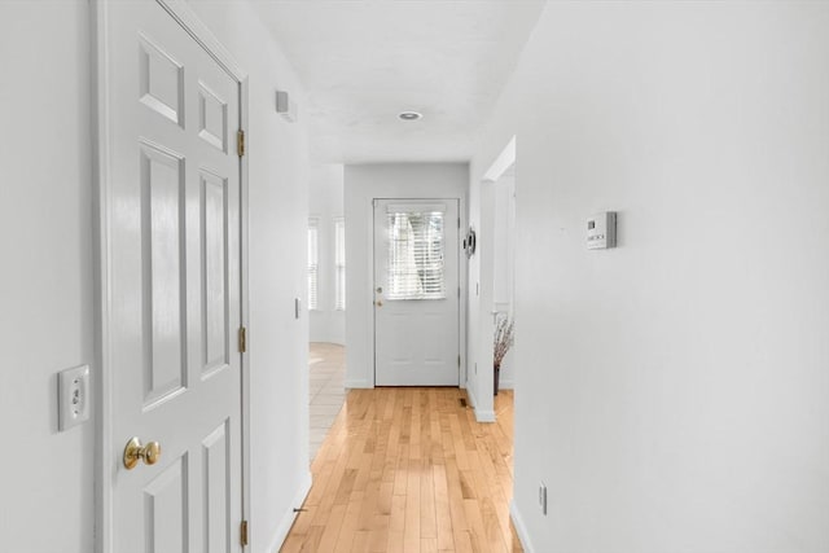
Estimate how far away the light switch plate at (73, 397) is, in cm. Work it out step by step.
Opposite edges: (72, 367), (72, 427)
Physical span ≈ 11.6 cm
Apparent span = 427 - 367 = 60 px
Focal length ≈ 530 px
Depth = focal length · physical span / apparent span = 530 · 11.6 / 60 = 102.5 cm
